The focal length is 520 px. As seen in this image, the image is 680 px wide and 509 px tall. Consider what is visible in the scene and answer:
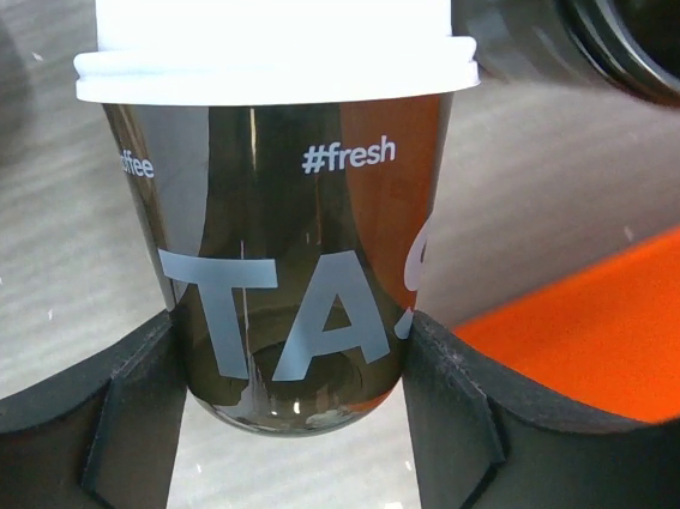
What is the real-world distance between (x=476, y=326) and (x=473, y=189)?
0.060 metres

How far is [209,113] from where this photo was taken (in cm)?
8.5

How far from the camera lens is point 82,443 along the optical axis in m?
0.072

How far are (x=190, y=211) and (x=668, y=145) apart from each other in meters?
0.215

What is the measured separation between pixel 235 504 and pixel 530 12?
231 millimetres

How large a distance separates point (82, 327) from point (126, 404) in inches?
5.38

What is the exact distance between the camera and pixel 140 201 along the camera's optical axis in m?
0.107

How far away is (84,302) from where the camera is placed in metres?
0.207

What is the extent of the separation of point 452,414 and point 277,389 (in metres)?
0.038

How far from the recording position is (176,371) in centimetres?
12.7

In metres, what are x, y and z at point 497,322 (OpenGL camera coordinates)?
(0.068, -0.030, -0.231)

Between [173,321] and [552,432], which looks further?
[173,321]

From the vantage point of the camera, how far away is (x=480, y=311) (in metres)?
0.234

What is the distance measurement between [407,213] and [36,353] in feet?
0.597

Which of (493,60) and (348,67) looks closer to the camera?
(348,67)

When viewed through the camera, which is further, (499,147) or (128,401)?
(499,147)

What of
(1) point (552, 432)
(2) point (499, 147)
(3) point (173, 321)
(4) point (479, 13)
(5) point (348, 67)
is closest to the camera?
(1) point (552, 432)

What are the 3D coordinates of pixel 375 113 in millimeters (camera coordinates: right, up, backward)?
(6, 24, -89)

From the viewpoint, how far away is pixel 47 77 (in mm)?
184

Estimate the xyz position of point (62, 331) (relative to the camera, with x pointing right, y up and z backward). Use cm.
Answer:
(-11.6, -3.2, -20.8)

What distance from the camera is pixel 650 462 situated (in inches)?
1.87

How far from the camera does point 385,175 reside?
97 millimetres

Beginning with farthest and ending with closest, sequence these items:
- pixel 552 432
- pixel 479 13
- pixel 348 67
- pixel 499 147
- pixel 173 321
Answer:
pixel 499 147, pixel 479 13, pixel 173 321, pixel 348 67, pixel 552 432
